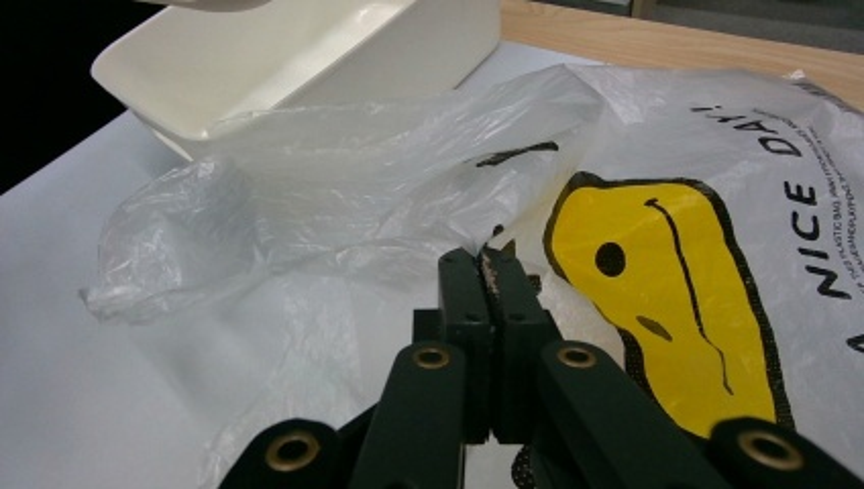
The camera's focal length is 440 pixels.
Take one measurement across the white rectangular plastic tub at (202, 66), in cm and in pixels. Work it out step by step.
Actual size ≈ 27.5 cm
Edges: (103, 87), (477, 65)
Apparent size = sqrt((477 - 103)^2 + (87 - 65)^2) = 375 px
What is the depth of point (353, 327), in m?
0.253
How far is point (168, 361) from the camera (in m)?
0.272
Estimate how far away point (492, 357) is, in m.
0.080
